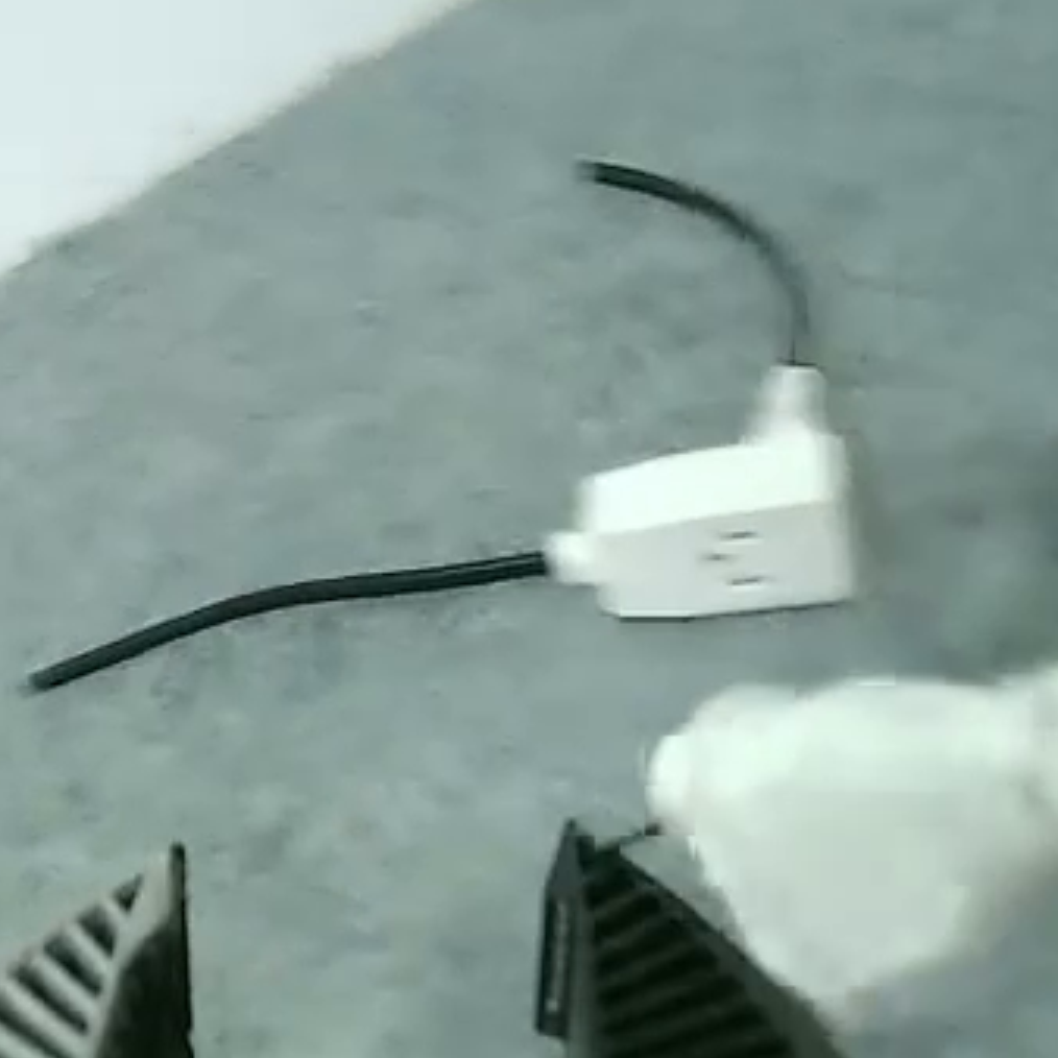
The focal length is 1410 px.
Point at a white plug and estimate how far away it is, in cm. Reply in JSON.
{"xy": [737, 527], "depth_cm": 27.6}
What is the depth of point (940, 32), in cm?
39.7
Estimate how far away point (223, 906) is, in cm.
28.7
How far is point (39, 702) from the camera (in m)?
0.342
